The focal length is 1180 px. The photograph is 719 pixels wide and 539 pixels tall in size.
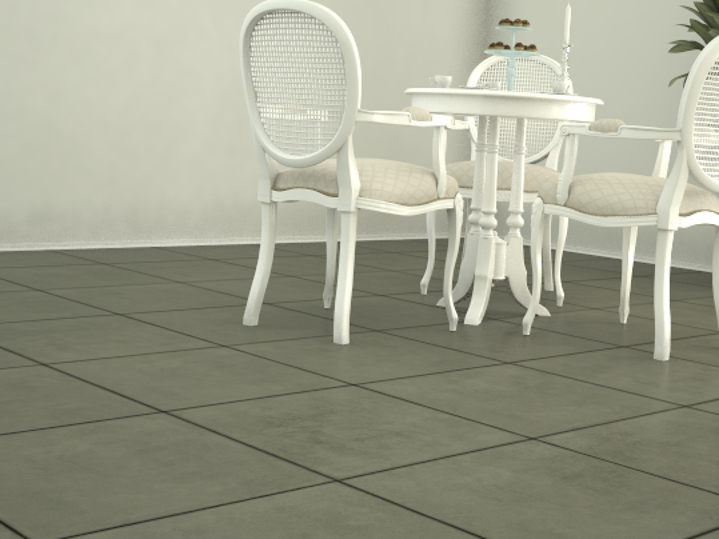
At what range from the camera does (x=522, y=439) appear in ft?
8.74

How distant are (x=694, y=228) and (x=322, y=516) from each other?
4.86 metres

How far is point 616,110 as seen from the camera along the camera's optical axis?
684cm

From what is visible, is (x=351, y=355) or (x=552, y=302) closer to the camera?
(x=351, y=355)

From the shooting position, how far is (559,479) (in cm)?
237

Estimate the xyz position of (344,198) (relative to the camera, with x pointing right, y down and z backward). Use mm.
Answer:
(-45, -224, -3677)

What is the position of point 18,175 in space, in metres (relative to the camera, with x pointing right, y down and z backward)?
(-1.61, -0.45, -5.59)

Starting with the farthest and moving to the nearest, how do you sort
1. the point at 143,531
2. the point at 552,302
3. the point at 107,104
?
1. the point at 107,104
2. the point at 552,302
3. the point at 143,531

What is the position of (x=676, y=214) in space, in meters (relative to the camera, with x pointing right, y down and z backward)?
(1.01, -0.18, -3.71)

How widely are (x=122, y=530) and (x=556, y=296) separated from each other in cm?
306

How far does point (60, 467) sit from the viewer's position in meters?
2.28

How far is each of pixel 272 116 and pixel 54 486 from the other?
187 centimetres

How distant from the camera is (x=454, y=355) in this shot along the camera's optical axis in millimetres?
3610

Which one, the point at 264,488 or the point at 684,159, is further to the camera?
the point at 684,159

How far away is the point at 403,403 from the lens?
2.95 m

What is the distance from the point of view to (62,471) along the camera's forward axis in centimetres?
226

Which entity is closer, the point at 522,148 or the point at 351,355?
the point at 351,355

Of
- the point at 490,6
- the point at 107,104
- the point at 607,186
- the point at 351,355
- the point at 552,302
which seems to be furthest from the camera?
the point at 490,6

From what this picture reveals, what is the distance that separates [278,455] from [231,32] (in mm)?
4209

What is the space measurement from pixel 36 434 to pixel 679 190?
7.00 feet

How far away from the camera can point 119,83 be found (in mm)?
5874

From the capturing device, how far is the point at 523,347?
3809mm

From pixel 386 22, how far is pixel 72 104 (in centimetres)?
212
